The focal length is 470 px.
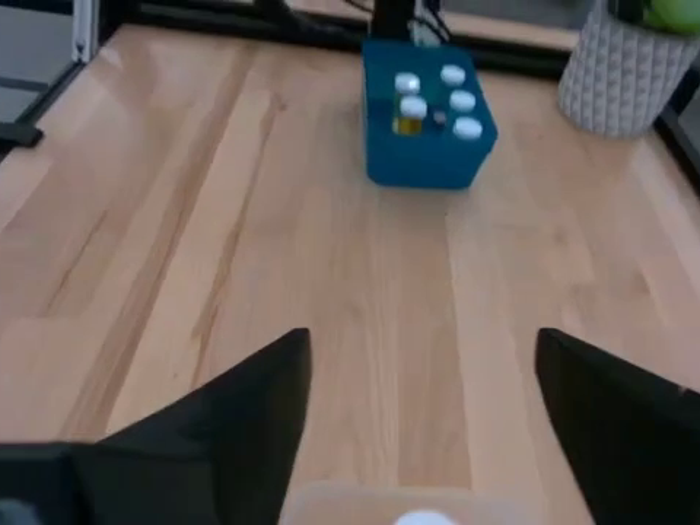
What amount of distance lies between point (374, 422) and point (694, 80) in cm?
67.9

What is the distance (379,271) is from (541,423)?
0.171 meters

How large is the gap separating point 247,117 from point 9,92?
1.945 meters

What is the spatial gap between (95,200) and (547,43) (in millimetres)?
673

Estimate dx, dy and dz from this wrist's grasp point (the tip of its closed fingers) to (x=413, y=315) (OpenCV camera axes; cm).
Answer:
(3.4, 2.3, 26.7)

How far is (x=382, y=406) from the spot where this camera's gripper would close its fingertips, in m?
0.230

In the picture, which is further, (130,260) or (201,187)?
(201,187)

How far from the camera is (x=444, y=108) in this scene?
523mm

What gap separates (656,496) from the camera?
6.4cm

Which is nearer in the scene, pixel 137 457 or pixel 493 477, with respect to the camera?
pixel 137 457

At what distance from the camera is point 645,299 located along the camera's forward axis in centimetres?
40.6

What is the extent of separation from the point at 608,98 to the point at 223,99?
1.484ft

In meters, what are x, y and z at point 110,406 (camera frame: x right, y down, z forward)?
(-0.154, 0.092, 0.310)

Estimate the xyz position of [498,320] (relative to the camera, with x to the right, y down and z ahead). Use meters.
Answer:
(0.121, 0.047, 0.379)

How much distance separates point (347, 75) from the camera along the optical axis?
615 millimetres

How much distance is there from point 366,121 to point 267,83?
0.670 ft

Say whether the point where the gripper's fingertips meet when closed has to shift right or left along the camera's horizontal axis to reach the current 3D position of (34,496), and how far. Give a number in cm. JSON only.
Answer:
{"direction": "left", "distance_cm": 4.1}

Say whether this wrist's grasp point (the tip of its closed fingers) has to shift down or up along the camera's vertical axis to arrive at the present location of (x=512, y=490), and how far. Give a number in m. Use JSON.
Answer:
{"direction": "down", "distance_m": 0.126}

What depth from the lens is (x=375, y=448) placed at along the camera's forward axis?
0.304 meters

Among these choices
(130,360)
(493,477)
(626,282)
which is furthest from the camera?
(626,282)

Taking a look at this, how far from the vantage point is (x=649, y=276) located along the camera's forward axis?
425 mm

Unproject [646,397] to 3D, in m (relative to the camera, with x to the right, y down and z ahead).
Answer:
(0.044, 0.020, 0.067)

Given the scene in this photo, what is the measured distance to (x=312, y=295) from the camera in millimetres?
380

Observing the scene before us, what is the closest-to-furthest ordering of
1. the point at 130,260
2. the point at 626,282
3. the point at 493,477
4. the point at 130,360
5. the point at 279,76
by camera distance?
the point at 493,477, the point at 130,360, the point at 130,260, the point at 626,282, the point at 279,76

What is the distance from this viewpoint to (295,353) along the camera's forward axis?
0.091 meters

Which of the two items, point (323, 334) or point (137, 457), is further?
point (323, 334)

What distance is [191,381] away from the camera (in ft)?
1.067
